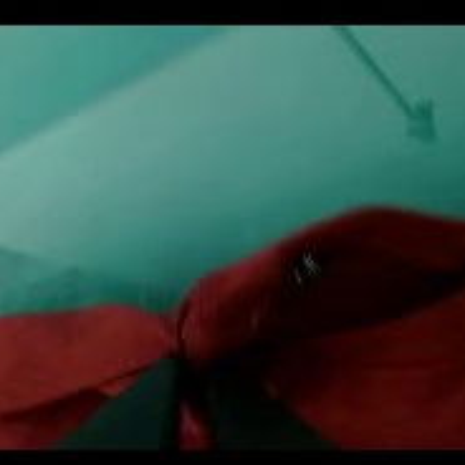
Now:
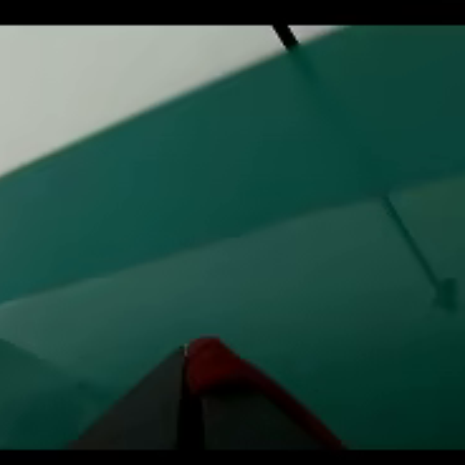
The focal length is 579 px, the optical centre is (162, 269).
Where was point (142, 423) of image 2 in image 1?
on the gripper
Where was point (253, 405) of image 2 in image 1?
on the gripper
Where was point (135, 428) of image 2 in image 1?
on the gripper
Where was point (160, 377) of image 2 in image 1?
on the gripper
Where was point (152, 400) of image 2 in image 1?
on the gripper
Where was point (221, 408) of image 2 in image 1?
on the gripper
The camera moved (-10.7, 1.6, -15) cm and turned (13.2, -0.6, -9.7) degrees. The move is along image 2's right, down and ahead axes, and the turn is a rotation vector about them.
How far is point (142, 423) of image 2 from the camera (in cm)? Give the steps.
Same point in image 1: it moves with the camera, so can't triangulate
Depth by eye: about 11.6 cm
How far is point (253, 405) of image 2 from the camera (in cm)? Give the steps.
Same point in image 1: it moves with the camera, so can't triangulate
Depth by eye: about 12.5 cm
